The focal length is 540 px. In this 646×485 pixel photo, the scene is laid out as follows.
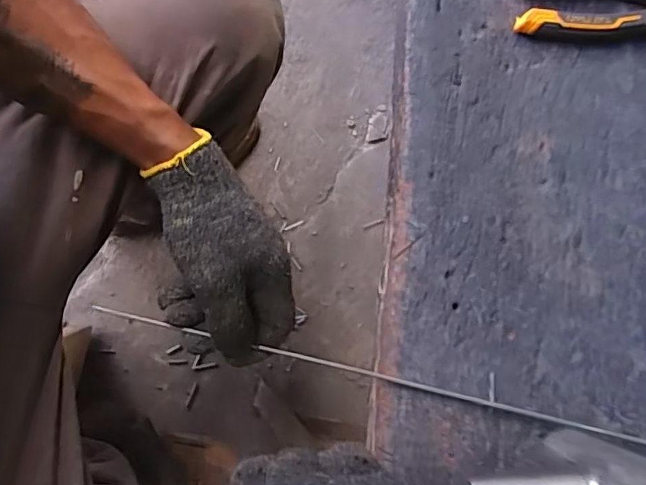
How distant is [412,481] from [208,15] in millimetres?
291

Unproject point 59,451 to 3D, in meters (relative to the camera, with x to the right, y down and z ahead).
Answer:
(-0.166, 0.130, 0.337)

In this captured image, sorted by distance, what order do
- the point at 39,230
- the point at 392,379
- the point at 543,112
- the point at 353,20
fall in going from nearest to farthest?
1. the point at 39,230
2. the point at 392,379
3. the point at 543,112
4. the point at 353,20

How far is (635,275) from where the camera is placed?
1.424 feet

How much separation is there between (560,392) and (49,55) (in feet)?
1.315

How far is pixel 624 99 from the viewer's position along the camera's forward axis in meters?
0.450

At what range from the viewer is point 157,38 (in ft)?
1.115

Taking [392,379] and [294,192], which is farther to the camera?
[294,192]

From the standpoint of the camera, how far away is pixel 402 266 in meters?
0.414

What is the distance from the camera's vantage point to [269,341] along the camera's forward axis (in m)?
0.384

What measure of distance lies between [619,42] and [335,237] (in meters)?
0.447

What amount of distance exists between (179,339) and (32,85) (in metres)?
0.527

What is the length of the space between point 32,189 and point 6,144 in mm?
37

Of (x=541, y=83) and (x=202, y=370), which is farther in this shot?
(x=202, y=370)

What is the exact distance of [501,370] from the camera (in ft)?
1.362

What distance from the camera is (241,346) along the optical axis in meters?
0.366

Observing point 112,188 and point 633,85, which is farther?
point 633,85

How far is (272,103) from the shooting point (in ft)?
2.715

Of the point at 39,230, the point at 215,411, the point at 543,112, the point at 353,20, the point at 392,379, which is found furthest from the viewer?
the point at 353,20

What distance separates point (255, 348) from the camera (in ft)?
1.259

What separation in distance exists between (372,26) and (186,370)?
60.5cm

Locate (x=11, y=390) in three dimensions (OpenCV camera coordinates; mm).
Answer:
(-204, 97, 341)

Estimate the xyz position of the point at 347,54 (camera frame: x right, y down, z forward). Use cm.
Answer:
(3.7, -30.4, 85.9)
